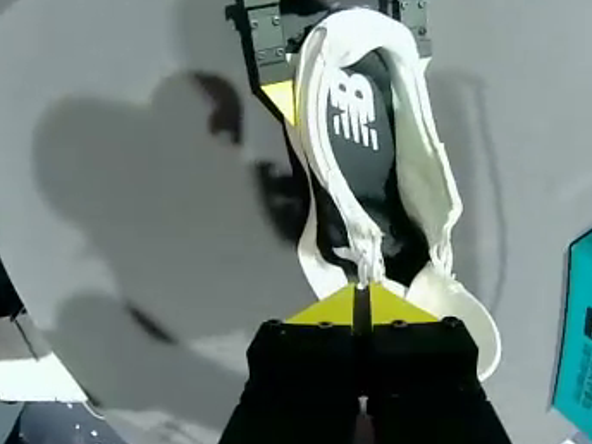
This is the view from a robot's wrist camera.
the insole at (355,111) z-depth: 24.0 cm.
point (190,97) z-depth: 26.1 cm.
point (439,76) z-depth: 28.0 cm.
point (496,210) z-depth: 33.2 cm.
point (174,214) z-depth: 29.0 cm.
point (226,289) z-depth: 31.8 cm.
nearest pick (point (556,427), point (467,269)): Point (467,269).
estimated 3D distance, the insole at (355,111) to point (226,289): 18.8 cm.
